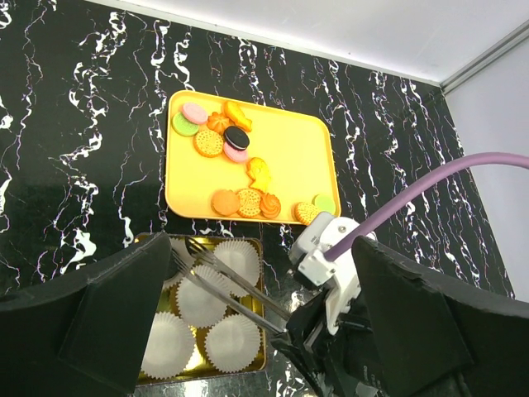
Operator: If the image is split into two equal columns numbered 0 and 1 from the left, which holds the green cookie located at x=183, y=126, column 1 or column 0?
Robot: Column 0
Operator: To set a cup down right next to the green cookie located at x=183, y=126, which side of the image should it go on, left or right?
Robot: Left
